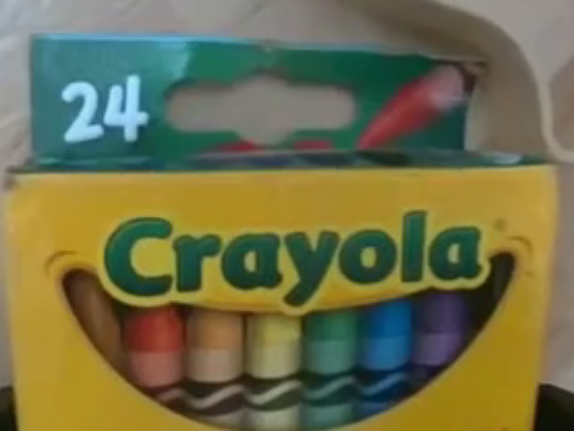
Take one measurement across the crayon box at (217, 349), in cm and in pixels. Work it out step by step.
Actual span ≈ 6.5 cm
Opposite edges: (15, 349), (539, 349)
Span in pixels = 539 - 15 = 524 px
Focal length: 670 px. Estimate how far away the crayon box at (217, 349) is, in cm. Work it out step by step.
Distance = focal length · actual span / span in pixels = 670 · 6.5 / 524 = 8.3 cm
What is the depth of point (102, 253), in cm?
7.6
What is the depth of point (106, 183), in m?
0.074
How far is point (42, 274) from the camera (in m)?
0.076
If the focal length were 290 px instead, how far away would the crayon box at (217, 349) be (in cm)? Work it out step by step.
Distance = focal length · actual span / span in pixels = 290 · 6.5 / 524 = 3.6 cm
